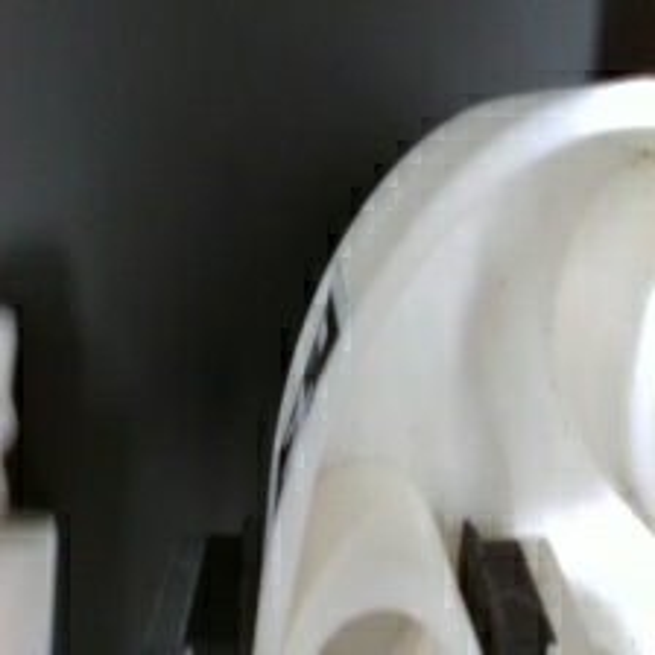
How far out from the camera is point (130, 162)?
11.3cm

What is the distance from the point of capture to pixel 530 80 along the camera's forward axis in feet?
0.41

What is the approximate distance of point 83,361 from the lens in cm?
11.5

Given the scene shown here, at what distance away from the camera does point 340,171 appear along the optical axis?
0.12m

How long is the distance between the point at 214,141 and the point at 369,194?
40mm

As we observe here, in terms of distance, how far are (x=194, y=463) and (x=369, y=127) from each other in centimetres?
6.7

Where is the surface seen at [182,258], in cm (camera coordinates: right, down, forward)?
(-3.8, -0.9, 11.6)

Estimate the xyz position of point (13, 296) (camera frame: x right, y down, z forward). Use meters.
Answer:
(-0.077, -0.003, 0.112)

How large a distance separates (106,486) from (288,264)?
0.06 m

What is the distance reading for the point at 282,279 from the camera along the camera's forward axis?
12.0cm

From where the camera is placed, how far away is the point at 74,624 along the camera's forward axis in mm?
121

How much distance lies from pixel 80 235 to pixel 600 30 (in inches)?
5.44

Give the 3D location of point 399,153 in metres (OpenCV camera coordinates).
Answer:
(0.018, -0.025, 0.121)

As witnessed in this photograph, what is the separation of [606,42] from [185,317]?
0.12 metres

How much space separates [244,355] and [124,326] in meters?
0.03

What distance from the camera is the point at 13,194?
4.32 inches

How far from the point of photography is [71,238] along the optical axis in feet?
0.37

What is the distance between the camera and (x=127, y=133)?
112mm
